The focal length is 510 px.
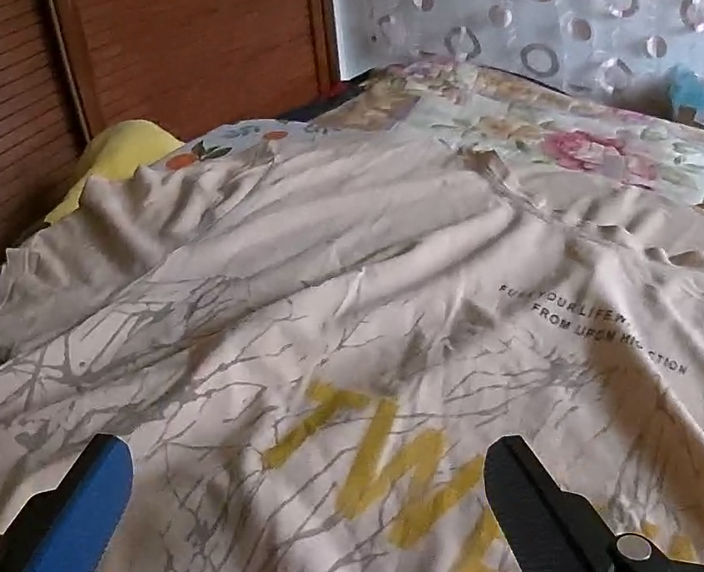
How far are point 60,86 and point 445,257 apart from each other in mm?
759

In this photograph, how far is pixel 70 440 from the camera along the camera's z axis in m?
0.217

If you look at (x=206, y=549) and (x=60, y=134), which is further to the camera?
(x=60, y=134)

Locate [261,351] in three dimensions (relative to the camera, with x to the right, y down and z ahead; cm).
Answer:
(-4.5, 3.3, 26.0)

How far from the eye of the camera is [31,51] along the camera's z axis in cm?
67.5

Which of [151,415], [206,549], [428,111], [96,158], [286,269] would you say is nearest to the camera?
[206,549]

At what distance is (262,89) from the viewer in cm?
118.5

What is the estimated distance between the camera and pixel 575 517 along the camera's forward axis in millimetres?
78

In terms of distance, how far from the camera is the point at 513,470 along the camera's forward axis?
0.096m

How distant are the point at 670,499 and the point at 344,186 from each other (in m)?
0.308

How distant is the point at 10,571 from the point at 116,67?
3.123 feet

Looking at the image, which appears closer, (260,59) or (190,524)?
(190,524)

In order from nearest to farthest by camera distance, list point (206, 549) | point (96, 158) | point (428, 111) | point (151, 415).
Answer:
1. point (206, 549)
2. point (151, 415)
3. point (96, 158)
4. point (428, 111)

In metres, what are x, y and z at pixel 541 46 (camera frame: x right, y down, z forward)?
(0.750, -0.933, 1.817)

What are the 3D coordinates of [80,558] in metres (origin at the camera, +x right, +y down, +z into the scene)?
(-0.047, 0.047, 0.074)

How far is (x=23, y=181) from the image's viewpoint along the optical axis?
74.8cm

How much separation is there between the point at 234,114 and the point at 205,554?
3.597ft

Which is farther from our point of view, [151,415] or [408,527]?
[151,415]

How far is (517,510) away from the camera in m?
0.092

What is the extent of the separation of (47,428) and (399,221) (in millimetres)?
255

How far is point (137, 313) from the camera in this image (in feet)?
0.980

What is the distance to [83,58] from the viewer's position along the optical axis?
74.9 centimetres

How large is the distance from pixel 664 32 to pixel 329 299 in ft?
6.382
